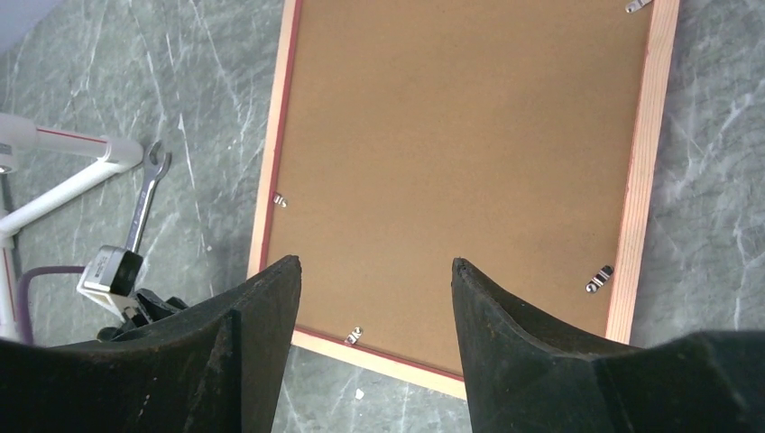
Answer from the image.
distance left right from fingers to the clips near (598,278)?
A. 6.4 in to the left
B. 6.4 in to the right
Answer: B
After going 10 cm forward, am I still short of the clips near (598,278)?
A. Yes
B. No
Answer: B
